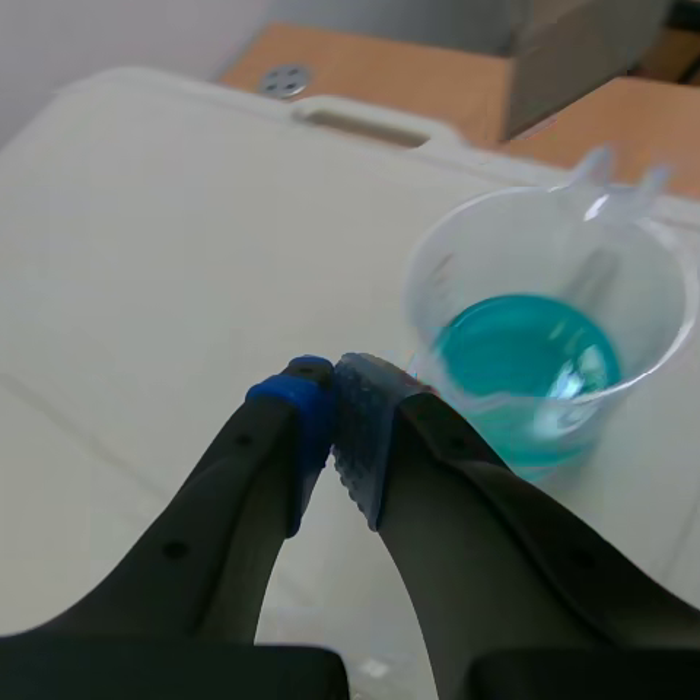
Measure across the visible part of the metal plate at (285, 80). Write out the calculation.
Physical size ≈ 6.8 cm
Opposite edges: (260, 81), (308, 81)
Apparent size = 308 - 260 = 48 px
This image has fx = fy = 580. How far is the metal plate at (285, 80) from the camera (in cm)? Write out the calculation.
Depth = focal length · physical size / apparent size = 580 · 6.8 / 48 = 82.2 cm
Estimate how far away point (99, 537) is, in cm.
29.4
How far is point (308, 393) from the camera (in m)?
0.113
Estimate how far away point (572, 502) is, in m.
0.244
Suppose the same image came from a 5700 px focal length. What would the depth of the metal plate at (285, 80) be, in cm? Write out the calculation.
Depth = focal length · physical size / apparent size = 5700 · 6.8 / 48 = 807.5 cm
